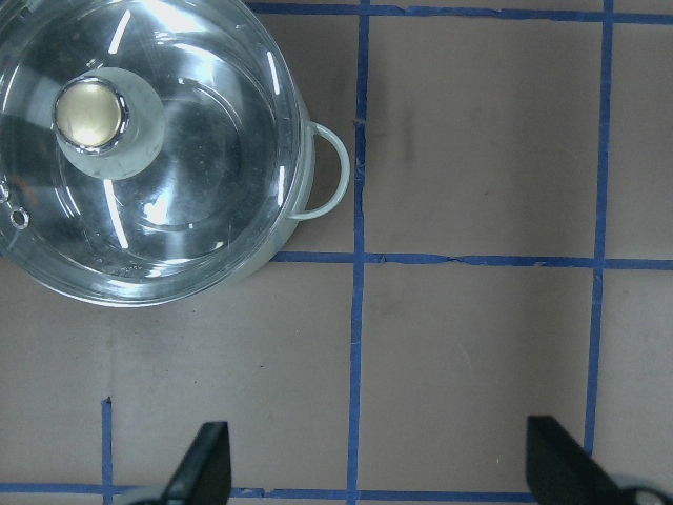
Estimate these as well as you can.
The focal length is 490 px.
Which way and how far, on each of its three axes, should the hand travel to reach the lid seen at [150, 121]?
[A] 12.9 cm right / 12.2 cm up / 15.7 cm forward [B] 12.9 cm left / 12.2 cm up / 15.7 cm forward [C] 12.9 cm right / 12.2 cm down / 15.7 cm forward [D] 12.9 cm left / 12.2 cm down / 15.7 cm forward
B

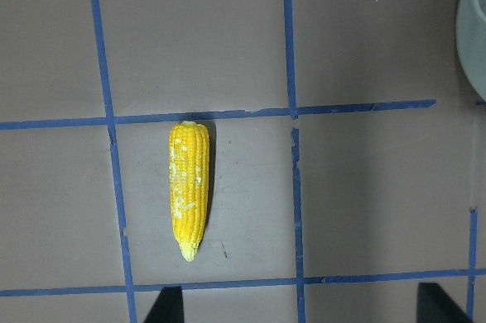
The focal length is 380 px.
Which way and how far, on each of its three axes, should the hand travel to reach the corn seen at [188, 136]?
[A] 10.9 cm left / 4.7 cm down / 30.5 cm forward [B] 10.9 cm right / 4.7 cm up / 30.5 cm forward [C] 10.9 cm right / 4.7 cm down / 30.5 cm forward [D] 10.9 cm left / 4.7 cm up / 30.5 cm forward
D

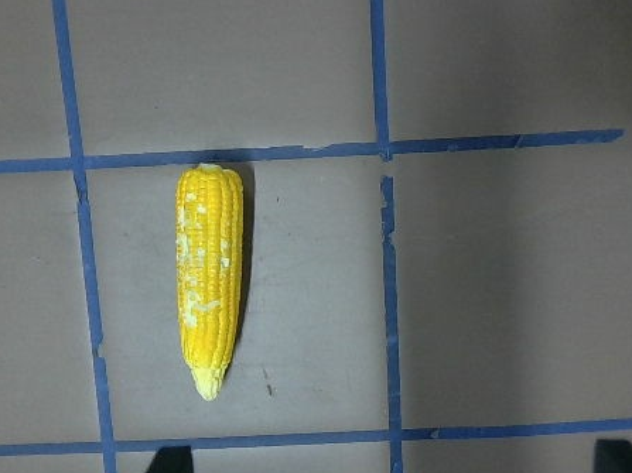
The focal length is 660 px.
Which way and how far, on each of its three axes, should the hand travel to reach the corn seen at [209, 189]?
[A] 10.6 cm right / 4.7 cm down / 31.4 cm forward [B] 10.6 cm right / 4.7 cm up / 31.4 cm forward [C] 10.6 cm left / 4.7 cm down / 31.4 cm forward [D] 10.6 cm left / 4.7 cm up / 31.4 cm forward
D

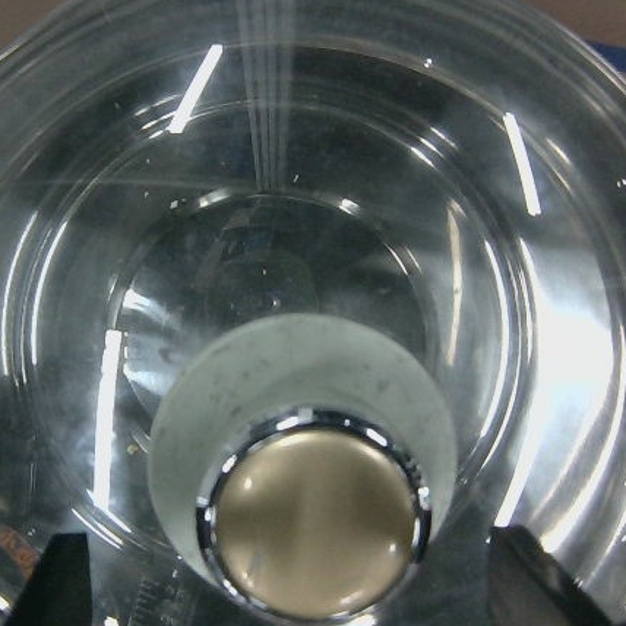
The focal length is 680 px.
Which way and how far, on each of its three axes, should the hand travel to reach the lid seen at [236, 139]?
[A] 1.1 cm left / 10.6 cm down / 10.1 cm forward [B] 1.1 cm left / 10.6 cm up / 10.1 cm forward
B

